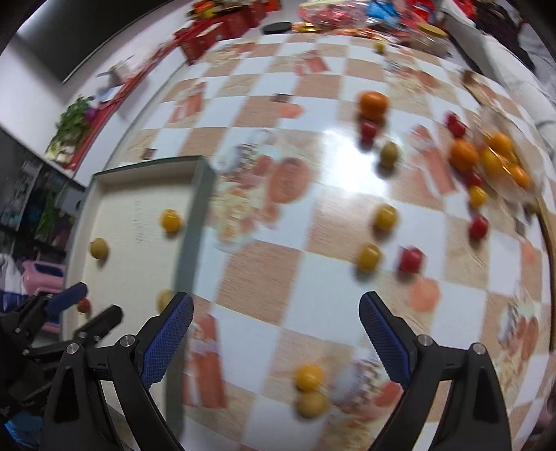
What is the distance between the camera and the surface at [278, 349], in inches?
6.2 inches.

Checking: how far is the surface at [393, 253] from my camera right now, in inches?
6.5 inches.

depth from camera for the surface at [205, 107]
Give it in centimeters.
28.5 centimeters.

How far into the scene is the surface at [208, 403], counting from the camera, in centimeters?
14.7 centimeters.

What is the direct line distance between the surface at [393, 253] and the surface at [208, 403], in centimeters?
21.6 centimeters.

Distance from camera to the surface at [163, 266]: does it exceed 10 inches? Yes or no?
No.

